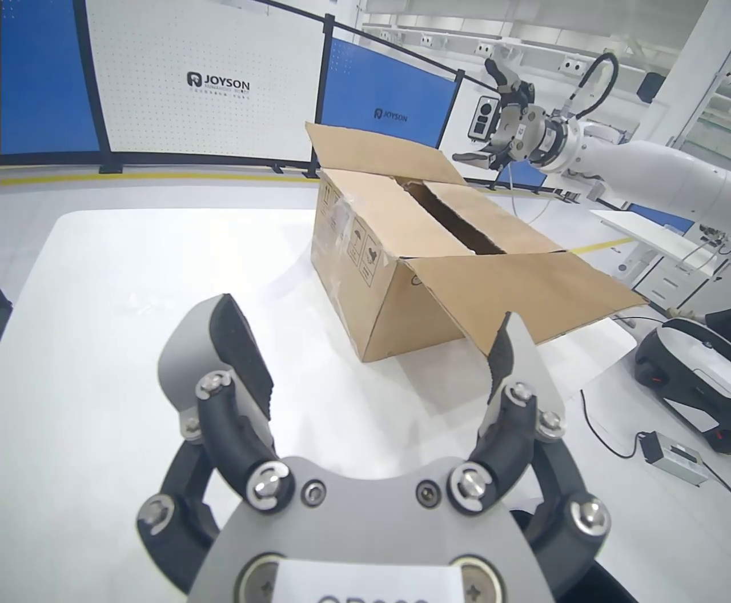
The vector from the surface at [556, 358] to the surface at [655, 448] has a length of 113.7 centimetres.
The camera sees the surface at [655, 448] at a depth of 101.4 centimetres.
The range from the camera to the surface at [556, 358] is 45.9 centimetres.
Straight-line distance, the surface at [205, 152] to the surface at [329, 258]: 229.9 centimetres.
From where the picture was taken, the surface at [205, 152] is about 202.1 centimetres away.
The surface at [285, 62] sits 189.4 centimetres from the camera.
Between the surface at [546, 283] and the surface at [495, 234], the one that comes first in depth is the surface at [546, 283].
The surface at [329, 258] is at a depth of 39.8 centimetres.
